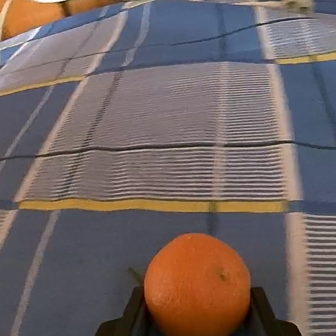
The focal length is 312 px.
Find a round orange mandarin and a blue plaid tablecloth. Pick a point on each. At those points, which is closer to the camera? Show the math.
Round orange mandarin: at (198, 295), depth ≈ 10.1 cm
Blue plaid tablecloth: at (306, 113), depth ≈ 19.6 cm
Compare the depths: 10.1 < 19.6
Closer to the camera: round orange mandarin
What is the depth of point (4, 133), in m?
0.239
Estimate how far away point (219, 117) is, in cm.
20.4
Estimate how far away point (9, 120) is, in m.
0.249
